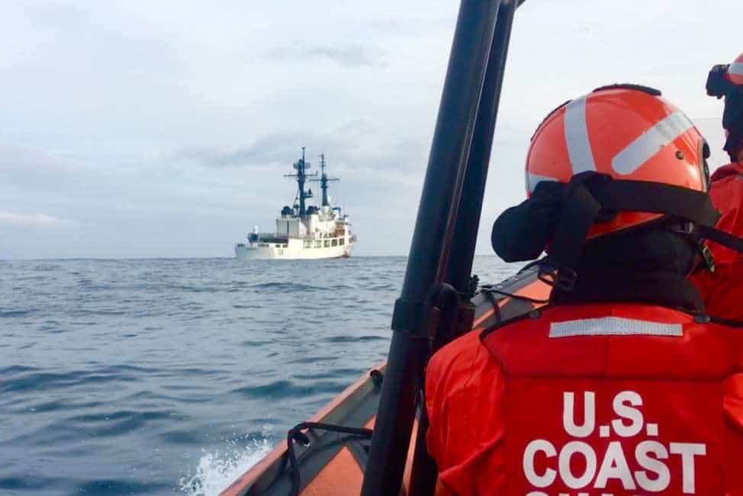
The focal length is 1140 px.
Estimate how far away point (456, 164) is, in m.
1.681
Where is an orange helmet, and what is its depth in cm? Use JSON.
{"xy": [619, 146], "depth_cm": 159.1}
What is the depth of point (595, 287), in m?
1.561
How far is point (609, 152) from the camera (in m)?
1.591
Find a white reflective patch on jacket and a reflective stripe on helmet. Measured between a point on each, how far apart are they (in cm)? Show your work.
White reflective patch on jacket: at (613, 327), depth ~ 152.4 cm
Reflective stripe on helmet: at (651, 143), depth ~ 158.9 cm
Gap across the image ~ 26.0 cm
Depth gap = 158.9 - 152.4 = 6.5 cm
Total distance = sqrt(gap across the image**2 + depth gap**2) = sqrt(26.0**2 + 6.5**2) = 26.8 cm
